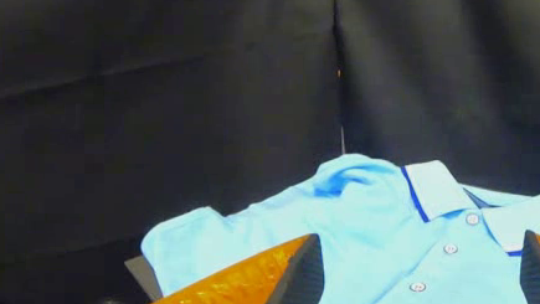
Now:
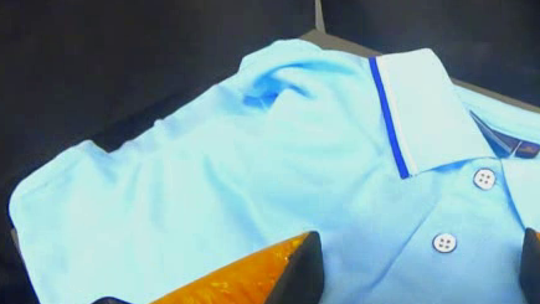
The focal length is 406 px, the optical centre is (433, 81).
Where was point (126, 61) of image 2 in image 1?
[178, 176]
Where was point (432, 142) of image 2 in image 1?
[439, 201]
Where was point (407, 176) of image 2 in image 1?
[427, 220]
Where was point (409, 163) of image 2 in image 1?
[427, 213]
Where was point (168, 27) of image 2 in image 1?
[217, 153]
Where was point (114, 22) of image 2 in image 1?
[171, 142]
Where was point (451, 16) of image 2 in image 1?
[455, 153]
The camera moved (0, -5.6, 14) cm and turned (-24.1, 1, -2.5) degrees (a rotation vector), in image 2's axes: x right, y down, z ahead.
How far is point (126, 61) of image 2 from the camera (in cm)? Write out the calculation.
Match in image 1: (178, 176)
Lens distortion: too large to triangulate
Depth by eye: about 53.3 cm
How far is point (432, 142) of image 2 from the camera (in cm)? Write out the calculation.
Match in image 1: (439, 201)
Lens distortion: too large to triangulate
Depth by eye: about 18.9 cm
